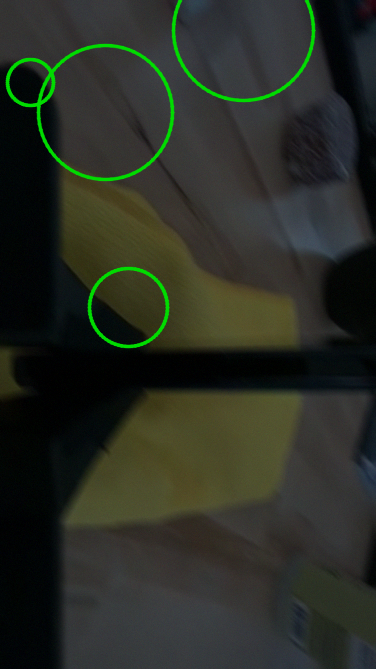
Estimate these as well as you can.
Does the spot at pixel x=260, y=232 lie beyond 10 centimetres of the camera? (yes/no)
Yes.
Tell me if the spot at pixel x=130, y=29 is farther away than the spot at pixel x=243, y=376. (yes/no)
Yes.
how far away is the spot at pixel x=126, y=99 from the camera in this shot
Approximately 19.5 centimetres.
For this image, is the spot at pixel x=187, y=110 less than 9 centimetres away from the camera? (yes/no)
No.
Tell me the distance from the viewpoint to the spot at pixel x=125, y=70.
Approximately 19.2 centimetres.
